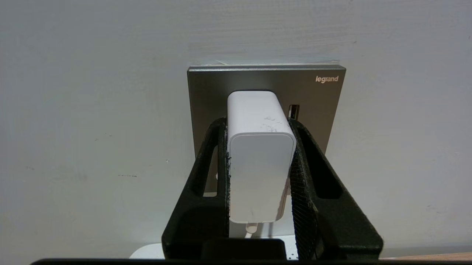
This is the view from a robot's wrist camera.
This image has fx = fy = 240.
Q: How wide must the gripper open to fit around the adapter (inches)?
A: 1.1 inches
Q: Figure out the length of the adapter. I need it in inches.
A: 2.9 inches
Q: Which is nearer to us in this shot, the adapter or the wall socket?
A: the adapter
